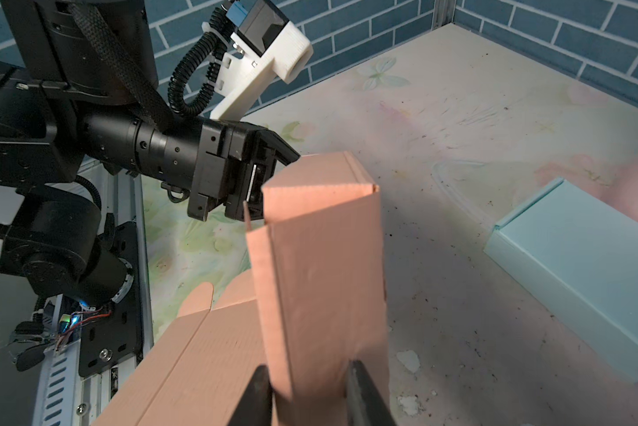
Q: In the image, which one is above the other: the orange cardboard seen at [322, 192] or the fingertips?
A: the orange cardboard seen at [322, 192]
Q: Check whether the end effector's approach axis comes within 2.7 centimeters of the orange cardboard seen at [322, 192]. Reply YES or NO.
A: NO
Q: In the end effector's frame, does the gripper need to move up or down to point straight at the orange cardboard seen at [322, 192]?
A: up
